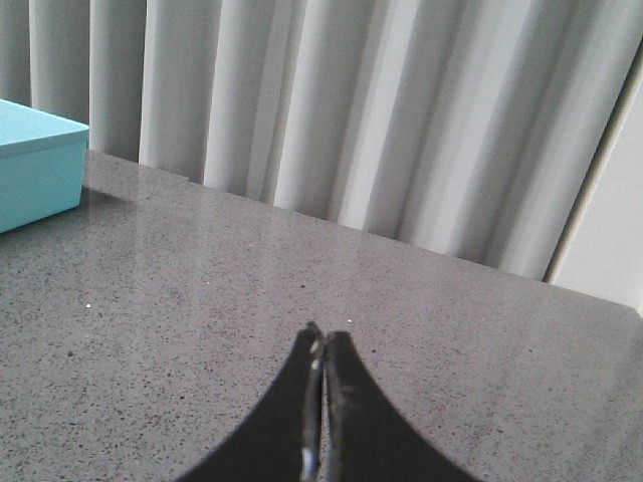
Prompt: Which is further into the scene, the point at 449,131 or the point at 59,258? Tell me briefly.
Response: The point at 449,131.

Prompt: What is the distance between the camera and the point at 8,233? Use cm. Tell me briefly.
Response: Roughly 53.2 cm.

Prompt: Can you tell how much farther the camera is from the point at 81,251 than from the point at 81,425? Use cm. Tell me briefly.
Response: The point at 81,251 is 19.7 cm farther back.

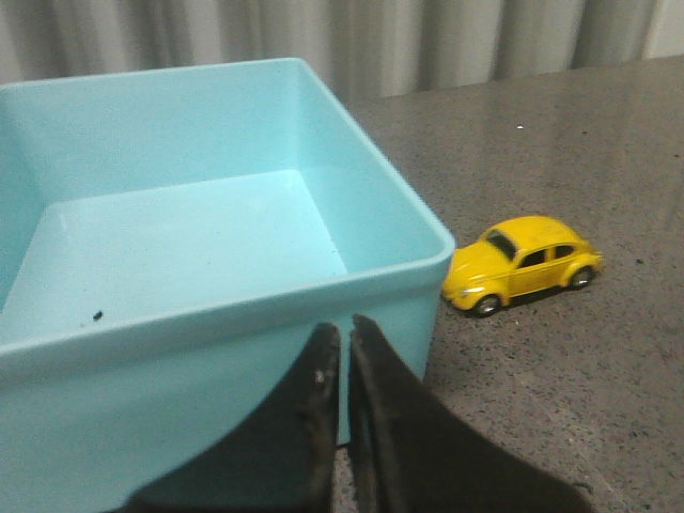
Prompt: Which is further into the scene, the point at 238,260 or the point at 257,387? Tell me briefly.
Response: The point at 238,260.

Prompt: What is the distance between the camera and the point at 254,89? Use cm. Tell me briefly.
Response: Roughly 44.6 cm.

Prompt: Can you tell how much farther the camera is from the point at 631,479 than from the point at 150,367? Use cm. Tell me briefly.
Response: The point at 631,479 is 4.8 cm farther back.

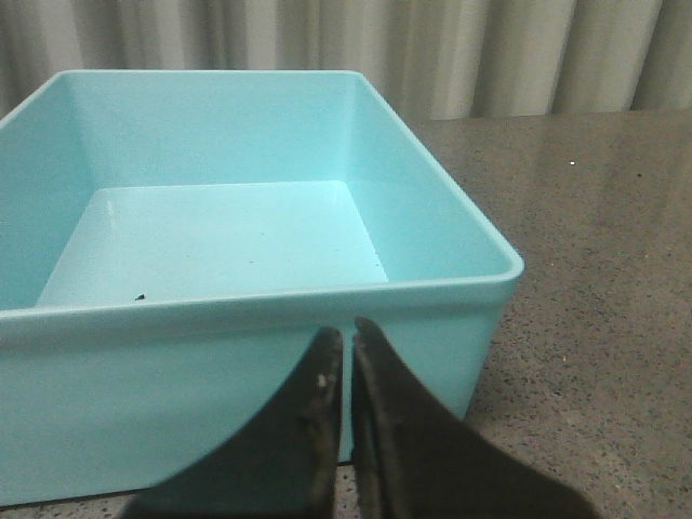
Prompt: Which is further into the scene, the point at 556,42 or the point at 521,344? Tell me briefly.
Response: The point at 556,42.

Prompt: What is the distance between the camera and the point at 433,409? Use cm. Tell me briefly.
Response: Roughly 7.7 cm.

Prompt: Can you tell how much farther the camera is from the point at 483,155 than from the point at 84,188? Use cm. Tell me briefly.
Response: The point at 483,155 is 16.8 cm farther back.

